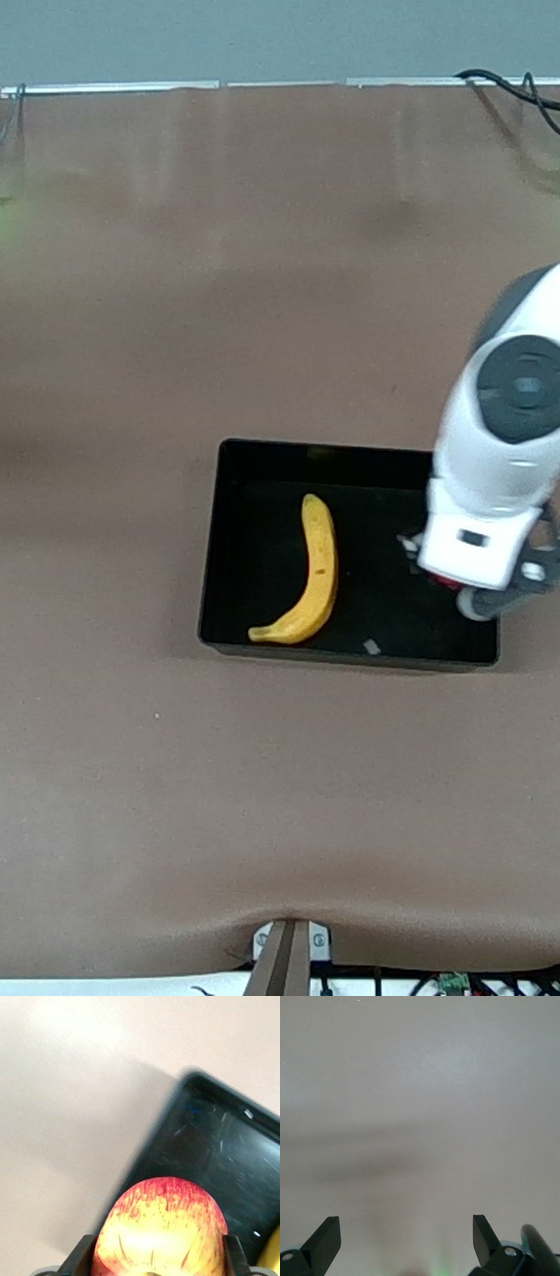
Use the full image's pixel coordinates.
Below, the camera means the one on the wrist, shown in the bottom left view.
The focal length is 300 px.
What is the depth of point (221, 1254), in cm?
13.8
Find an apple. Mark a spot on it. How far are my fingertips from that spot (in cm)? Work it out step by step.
Where the fingertips would meet: pixel (159, 1258), depth: about 16.4 cm
Apple: pixel (159, 1250), depth: about 12.6 cm
Forward = object depth - fingertip depth = 12.6 - 16.4 = -3.8 cm
Right of the fingertips: about 0.2 cm
Down from the fingertips: about -1.8 cm
Straight-line distance = sqrt(forward^2 + right^2 + down^2) = sqrt((-3.8)^2 + 0.2^2 + (-1.8)^2) = 4.2 cm
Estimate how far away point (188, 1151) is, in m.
0.338
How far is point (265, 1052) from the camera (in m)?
0.319
